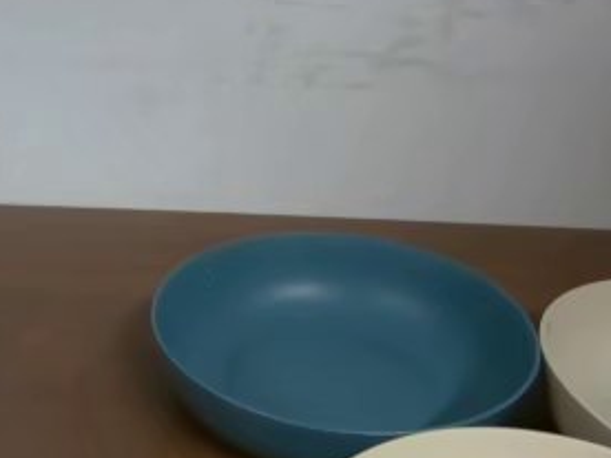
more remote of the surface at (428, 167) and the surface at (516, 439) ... The surface at (428, 167)
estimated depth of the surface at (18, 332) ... 42.2 centimetres
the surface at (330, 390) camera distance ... 39.9 centimetres
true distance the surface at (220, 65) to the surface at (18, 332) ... 26.3 centimetres
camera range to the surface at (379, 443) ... 30.5 centimetres
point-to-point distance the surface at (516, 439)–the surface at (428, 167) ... 33.4 centimetres
